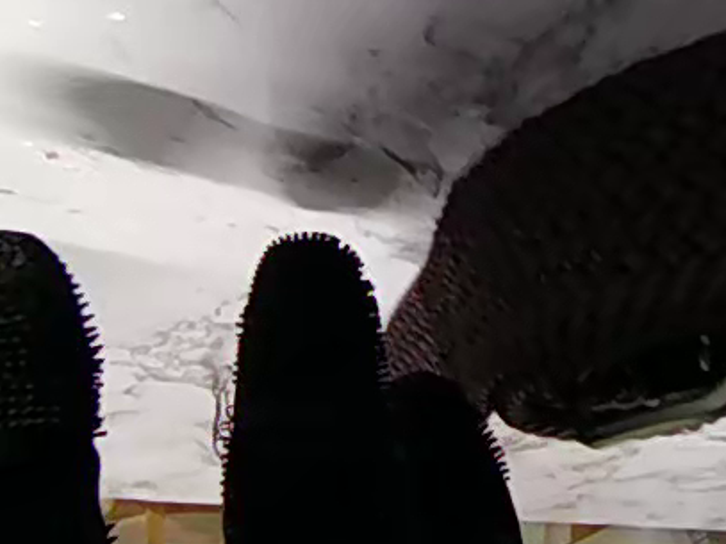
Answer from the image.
### Which one's further back, point (598,6) or point (493,373)?
point (493,373)

### quick q: point (609,45) under 0.2 meters from the cam?
yep

### Am I right that point (550,164) is closer to the camera than point (132,377), or not?
yep

### I want to know how far point (380,104) is from the camera. Answer in meters.
0.131

### how far away is point (514,0) from the camera in this shot
Answer in meters.
0.107

